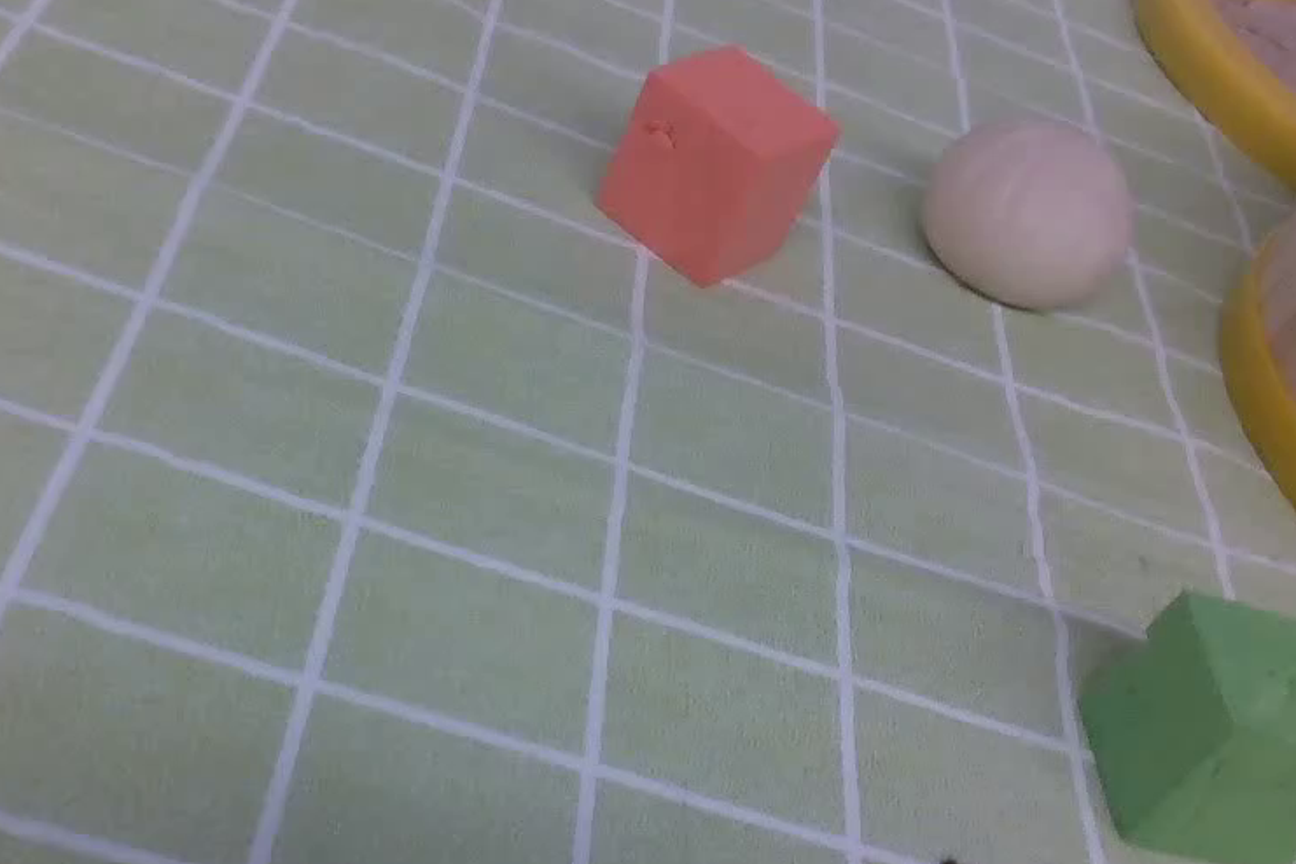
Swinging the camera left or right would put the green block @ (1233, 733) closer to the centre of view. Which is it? right
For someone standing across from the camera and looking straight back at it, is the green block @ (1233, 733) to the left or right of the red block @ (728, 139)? left
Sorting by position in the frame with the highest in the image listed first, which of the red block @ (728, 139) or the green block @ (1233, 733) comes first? the red block
